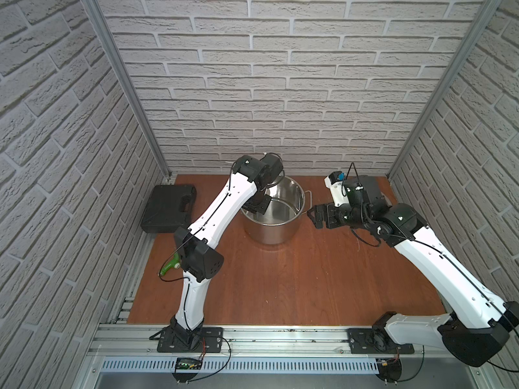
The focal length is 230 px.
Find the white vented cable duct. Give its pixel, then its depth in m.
(107, 366), 0.711 m
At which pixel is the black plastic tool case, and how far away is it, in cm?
(169, 210), 101.2 cm
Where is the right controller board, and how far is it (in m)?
(390, 369), 0.711 m
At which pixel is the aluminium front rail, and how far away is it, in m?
(239, 341), 0.770 m
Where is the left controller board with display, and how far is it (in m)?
(181, 362), 0.735 m
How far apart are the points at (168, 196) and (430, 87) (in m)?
1.174
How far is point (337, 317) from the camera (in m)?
0.806
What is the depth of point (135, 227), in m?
0.992
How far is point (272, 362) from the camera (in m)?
0.721
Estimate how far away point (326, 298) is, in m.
0.844
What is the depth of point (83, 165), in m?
0.691
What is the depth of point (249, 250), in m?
0.962
